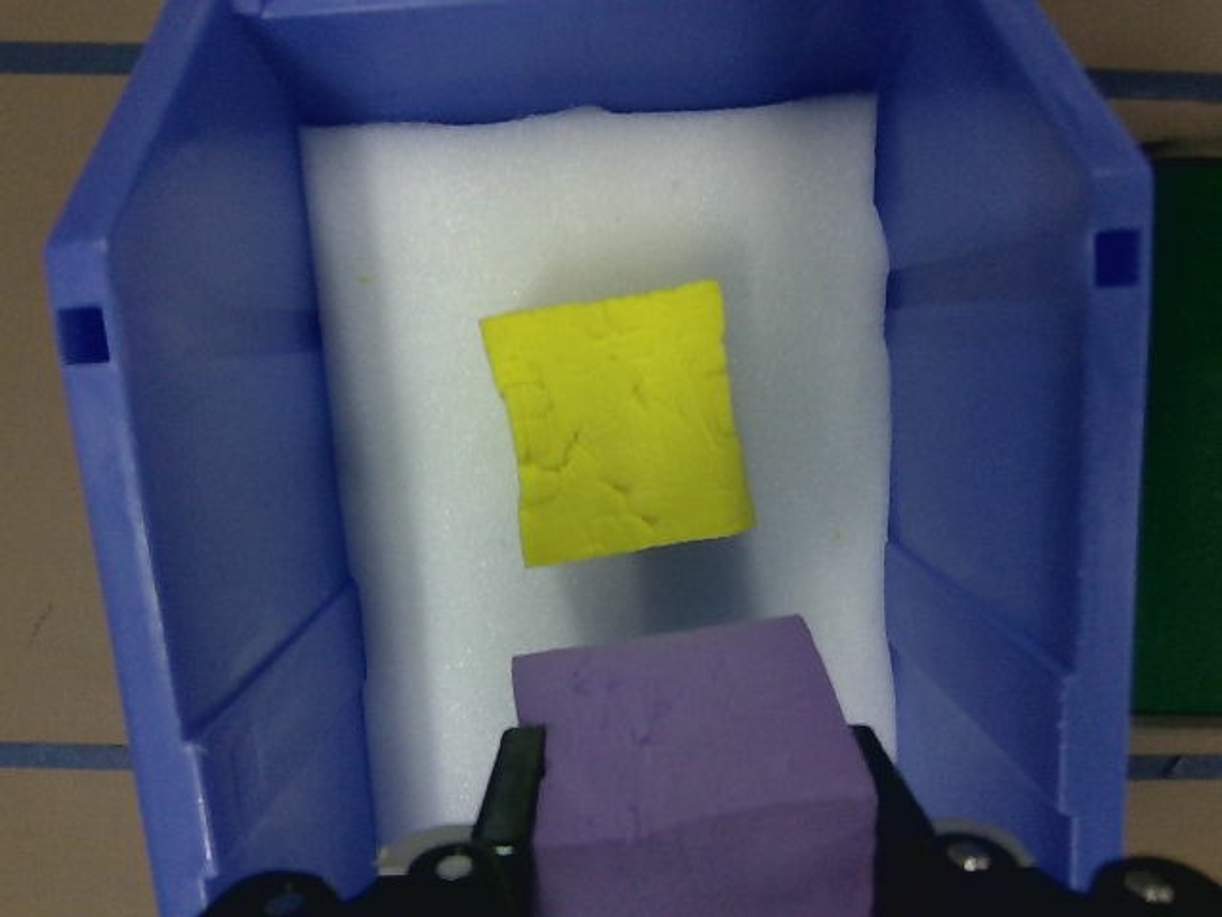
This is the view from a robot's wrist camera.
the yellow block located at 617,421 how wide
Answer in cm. I'd say 5.3 centimeters.
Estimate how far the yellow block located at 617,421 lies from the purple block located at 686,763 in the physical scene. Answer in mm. The distance is about 92 millimeters.
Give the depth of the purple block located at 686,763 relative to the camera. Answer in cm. Its depth is about 14.0 centimeters.
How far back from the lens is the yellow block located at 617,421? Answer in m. Roughly 0.212 meters.
